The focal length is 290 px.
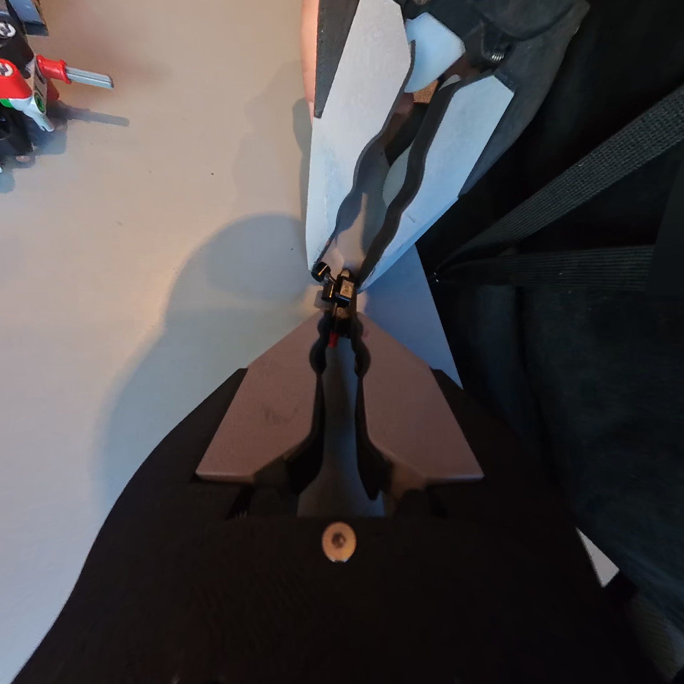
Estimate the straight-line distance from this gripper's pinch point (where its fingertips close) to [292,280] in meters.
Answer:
0.032

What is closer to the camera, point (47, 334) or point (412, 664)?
point (412, 664)

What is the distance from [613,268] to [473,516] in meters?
0.120

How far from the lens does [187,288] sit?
0.135 meters

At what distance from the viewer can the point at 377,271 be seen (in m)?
0.152

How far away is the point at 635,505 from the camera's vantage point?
5.00 inches

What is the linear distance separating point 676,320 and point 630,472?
6.7 cm

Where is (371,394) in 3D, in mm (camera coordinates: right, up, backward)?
(9, -16, -85)

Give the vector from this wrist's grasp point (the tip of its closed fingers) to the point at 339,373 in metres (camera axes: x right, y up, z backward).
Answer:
(-0.001, -0.032, -0.001)

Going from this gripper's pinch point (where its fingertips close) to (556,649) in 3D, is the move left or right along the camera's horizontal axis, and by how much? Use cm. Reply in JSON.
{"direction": "right", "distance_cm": 2.9}

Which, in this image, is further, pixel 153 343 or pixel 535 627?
pixel 153 343

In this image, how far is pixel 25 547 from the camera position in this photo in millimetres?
104

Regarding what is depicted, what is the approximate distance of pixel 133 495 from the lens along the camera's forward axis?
60mm

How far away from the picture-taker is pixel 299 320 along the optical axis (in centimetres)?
15.0

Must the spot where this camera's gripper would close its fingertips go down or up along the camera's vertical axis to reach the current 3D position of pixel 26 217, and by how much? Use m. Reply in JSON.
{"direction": "up", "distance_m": 0.037}

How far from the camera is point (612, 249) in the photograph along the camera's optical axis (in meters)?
0.126

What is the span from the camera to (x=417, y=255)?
0.594ft

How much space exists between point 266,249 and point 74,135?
0.095 metres

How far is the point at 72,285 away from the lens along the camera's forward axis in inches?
4.75

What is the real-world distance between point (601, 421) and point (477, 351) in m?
0.072

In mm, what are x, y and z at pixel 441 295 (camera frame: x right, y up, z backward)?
(68, 32, -196)

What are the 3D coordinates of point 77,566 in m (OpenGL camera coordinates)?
(-0.099, -0.084, -0.107)

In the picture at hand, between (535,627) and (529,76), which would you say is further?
(529,76)

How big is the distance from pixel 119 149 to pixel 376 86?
120mm

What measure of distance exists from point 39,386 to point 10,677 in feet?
0.320
